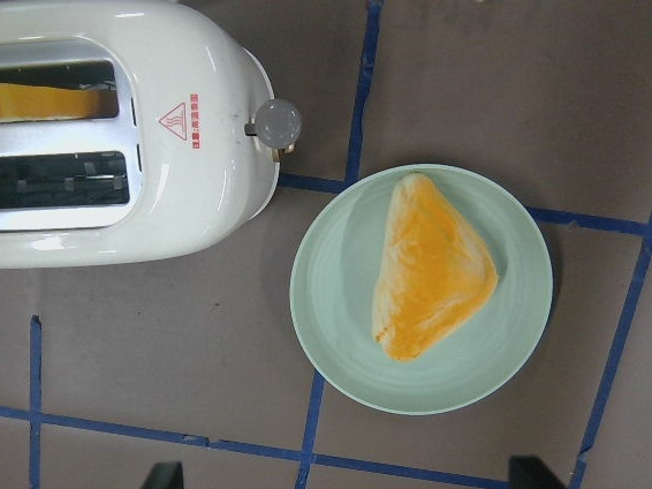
### After a quarter turn to the right, which edge would the green plate at column 470, row 363 be closer to, the top or bottom? Format: JSON
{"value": "bottom"}

### If the gripper moved right, as seen from its wrist camera, would that carry it toward the toaster? Format: JSON
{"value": "no"}

### Seen through the front of a slide of this image, which side holds the toaster, left or right? Format: JSON
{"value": "left"}

### Bucketing x into two bins where bin 0 is the left half, which does the part of the green plate at column 470, row 363 fall in, column 1 or column 0? Format: JSON
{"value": "column 1"}

